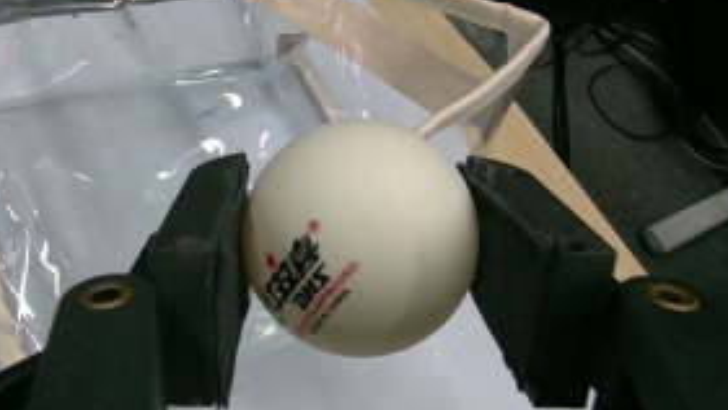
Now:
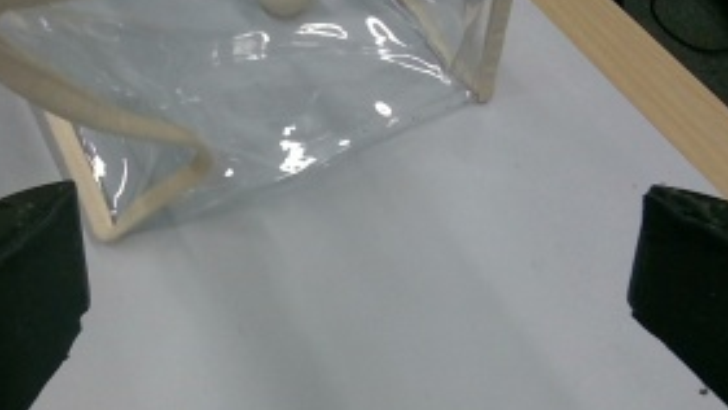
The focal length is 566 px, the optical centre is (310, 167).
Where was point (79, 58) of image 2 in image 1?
[21, 216]
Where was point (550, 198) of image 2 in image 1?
[483, 392]
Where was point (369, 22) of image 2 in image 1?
hidden
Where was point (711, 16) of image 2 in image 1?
[641, 102]
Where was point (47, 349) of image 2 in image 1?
on the gripper
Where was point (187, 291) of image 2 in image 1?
out of view
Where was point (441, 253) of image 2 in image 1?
out of view
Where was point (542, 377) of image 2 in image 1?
out of view
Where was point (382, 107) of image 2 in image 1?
hidden
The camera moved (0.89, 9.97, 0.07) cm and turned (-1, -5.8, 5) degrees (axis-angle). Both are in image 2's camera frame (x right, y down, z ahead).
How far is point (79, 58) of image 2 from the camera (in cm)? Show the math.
Match in image 1: (21, 216)
Lens distortion: small
With the camera's turn undone = (21, 216) rotated by (1, 5.8, -5) degrees = (95, 226)
Shift in y = 226 - 58 = 168 px
Pixels from centre = 226 - 167 = 59 px
Depth = (focal length * move down - pixels from centre * move ahead) / shift = (566 * 9.97 - 59 * 0.07) / 168 = (5643.02 - 4.13) / 168 = 5638.89 / 168 = 33.6 cm
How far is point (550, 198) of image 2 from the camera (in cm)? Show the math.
Match in image 1: (483, 392)
Lens distortion: small
With the camera's turn undone = (483, 392) rotated by (1, 5.8, -5) degrees = (566, 370)
Shift in y = 370 - 198 = 172 px
Pixels from centre = 370 - 167 = 203 px
Depth = (focal length * move down - pixels from centre * move ahead) / shift = (566 * 9.97 - 203 * 0.07) / 172 = (5643.02 - 14.21) / 172 = 5628.81 / 172 = 32.7 cm
